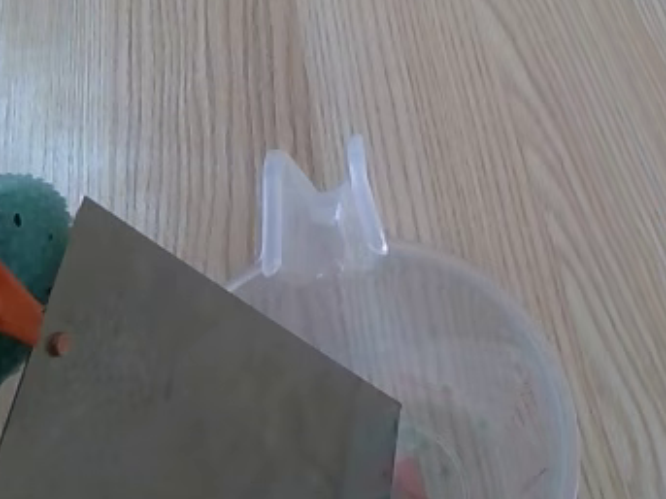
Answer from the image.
Tell me the distance from the viewpoint to the point at column 577, row 348.
A) 43.3 centimeters
B) 24.7 centimeters
B

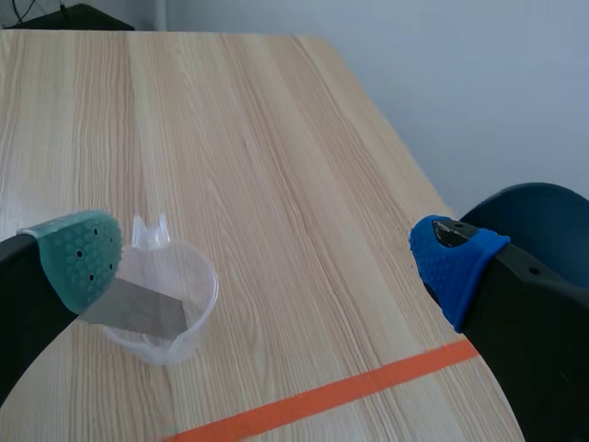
Tell me the distance from the viewpoint to the point at column 406, row 93.
A) 85.4 centimeters
B) 17.7 centimeters
C) 38.9 centimeters
A

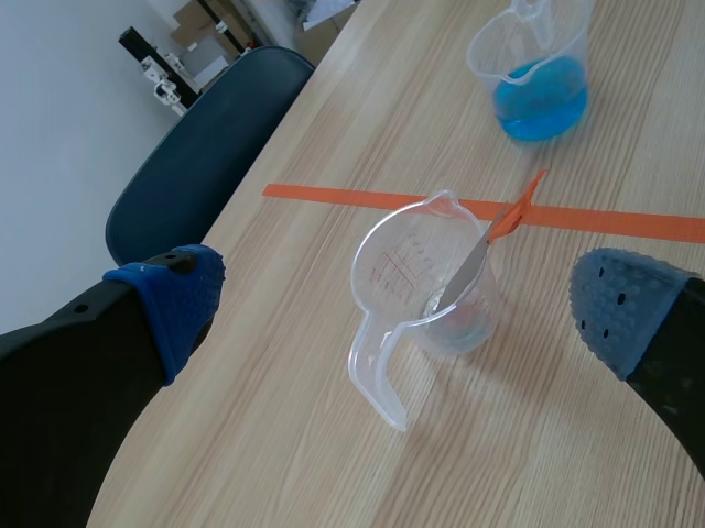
Tell me the distance from the viewpoint to the point at column 434, row 388.
A) 65.6 centimeters
B) 31.9 centimeters
C) 277.7 centimeters
D) 134.9 centimeters
B

